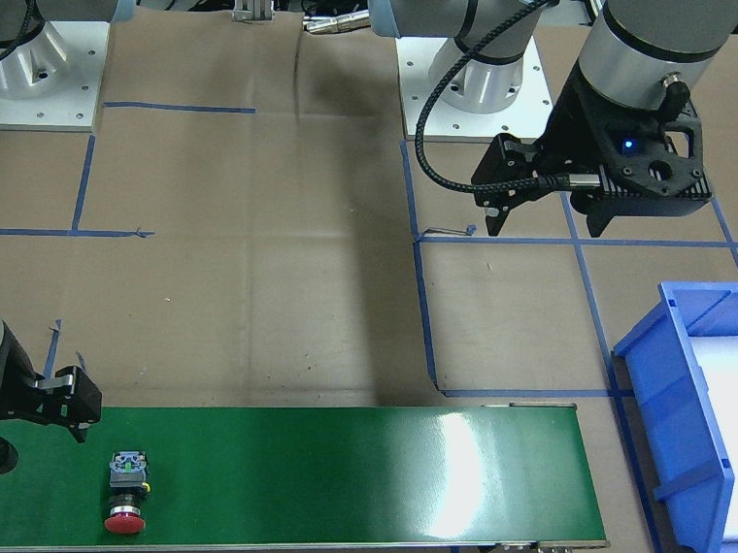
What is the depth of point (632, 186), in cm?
42.4
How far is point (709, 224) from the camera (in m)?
1.032
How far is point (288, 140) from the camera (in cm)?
107.2
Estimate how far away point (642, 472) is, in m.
0.832
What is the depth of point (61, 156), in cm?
103.6
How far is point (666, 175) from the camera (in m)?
0.427
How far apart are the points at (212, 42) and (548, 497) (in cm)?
89.5
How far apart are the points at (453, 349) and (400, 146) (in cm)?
35.6
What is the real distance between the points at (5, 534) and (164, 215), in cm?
47.5
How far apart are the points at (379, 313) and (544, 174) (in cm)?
42.4
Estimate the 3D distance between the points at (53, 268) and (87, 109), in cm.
28.7
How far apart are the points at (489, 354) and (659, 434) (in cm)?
21.9
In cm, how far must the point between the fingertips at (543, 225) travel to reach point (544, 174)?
8.5
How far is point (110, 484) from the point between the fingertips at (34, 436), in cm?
11.0
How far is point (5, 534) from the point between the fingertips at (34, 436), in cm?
13.1
